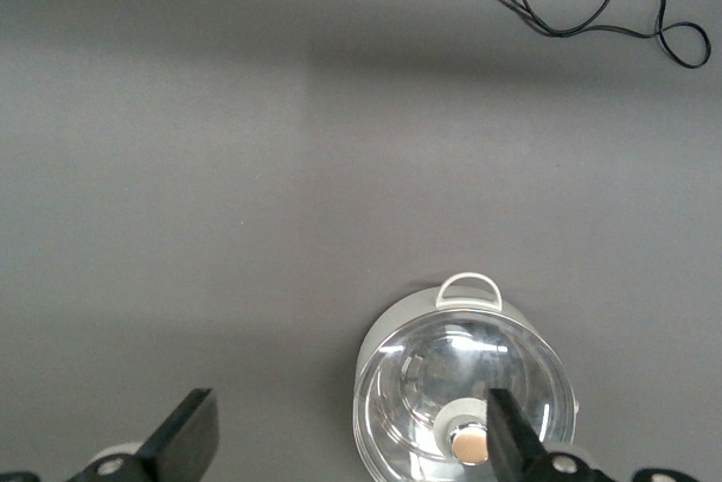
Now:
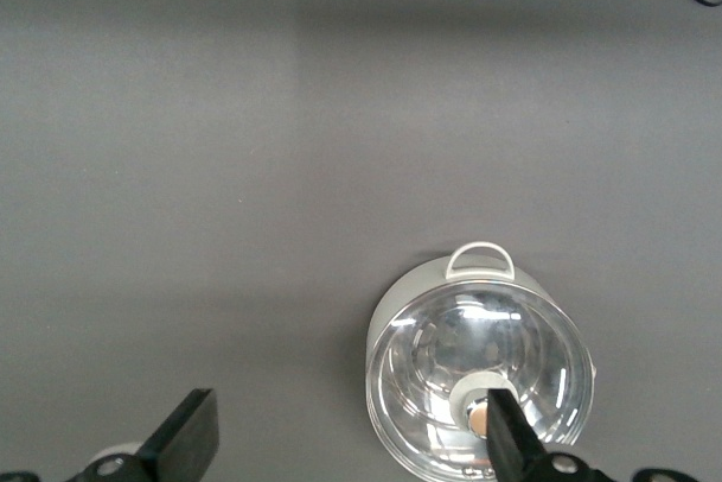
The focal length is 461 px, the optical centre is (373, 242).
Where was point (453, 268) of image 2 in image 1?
[443, 297]
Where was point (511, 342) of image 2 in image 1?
[497, 372]
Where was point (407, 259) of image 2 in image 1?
[399, 288]
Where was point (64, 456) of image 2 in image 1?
[43, 469]
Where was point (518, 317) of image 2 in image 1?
[505, 349]
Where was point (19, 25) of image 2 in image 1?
[49, 48]
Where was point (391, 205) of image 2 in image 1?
[387, 235]
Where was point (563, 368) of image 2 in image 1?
[547, 402]
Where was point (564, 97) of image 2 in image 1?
[555, 143]
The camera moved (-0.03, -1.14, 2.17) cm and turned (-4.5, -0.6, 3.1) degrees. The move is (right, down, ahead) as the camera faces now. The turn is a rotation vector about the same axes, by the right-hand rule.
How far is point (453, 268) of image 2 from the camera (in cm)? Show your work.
Match in image 1: (443, 297)
Lens distortion: small
Without the rotation = (443, 297) rotated by (4.5, 0.6, -3.1) degrees = (449, 257)
Shift in y = 257 - 268 = -11 px
Pixels from centre = 257 - 242 = 15 px
Depth = (focal length × move down - pixels from centre × move ahead) / shift = (461 × (-1.14) - 15 × 2.17) / (-11) = (-525.54 - 32.55) / (-11) = -558.09 / (-11) = 50.7 cm
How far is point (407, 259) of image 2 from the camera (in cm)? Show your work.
Match in image 1: (399, 288)
Lens distortion: small
Without the rotation = (399, 288) rotated by (4.5, 0.6, -3.1) degrees = (405, 250)
Shift in y = 250 - 259 = -9 px, too small to triangulate
Estimated depth ≈ 59.8 cm
